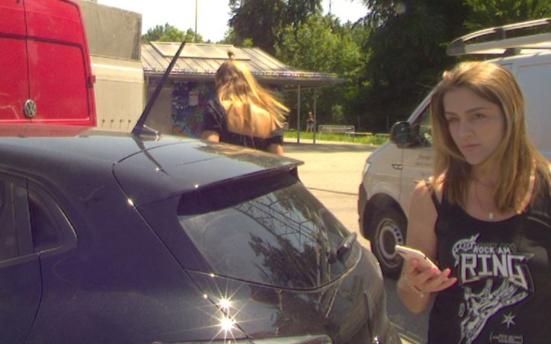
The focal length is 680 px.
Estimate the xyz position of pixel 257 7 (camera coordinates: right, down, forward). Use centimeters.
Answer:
(-180, -1492, 6458)

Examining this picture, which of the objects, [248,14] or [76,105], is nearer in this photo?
[76,105]

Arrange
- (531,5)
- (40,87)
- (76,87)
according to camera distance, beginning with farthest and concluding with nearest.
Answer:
(531,5) > (76,87) > (40,87)

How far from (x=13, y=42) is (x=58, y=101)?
0.65m

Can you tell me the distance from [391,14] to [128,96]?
49887 millimetres

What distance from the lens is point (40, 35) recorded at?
536 centimetres

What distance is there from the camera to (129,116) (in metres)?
9.07

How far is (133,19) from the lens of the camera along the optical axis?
912 centimetres

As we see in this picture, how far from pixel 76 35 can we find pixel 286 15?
194 feet

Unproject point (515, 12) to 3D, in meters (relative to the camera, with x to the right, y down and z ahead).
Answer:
(10.78, -7.14, 33.58)

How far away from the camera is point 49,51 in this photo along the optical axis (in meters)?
5.45

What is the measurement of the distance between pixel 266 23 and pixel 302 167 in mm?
63674

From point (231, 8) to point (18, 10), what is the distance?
197 ft

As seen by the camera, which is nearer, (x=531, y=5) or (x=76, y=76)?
(x=76, y=76)

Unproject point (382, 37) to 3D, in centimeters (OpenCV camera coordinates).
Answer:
(804, -1005, 5457)

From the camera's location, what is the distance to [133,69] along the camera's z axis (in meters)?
9.15

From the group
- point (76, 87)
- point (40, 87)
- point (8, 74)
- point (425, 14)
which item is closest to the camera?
point (8, 74)

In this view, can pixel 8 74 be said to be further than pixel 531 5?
No

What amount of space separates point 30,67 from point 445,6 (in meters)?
52.1

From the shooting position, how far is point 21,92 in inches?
203

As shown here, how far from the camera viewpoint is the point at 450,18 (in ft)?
196

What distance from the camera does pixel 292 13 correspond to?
63666 mm

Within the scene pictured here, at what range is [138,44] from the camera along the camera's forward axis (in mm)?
9261
